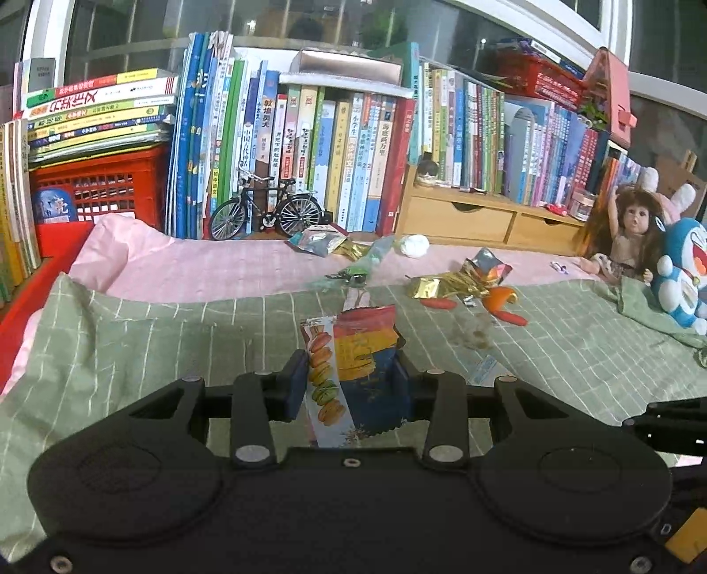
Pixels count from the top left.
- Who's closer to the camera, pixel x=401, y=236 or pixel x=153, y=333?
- Between pixel x=401, y=236 and pixel x=153, y=333, the one closer to the camera is pixel x=153, y=333.
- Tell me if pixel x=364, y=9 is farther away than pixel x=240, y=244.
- yes
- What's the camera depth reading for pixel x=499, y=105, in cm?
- The photo places pixel x=499, y=105 at a depth of 52.2 cm.
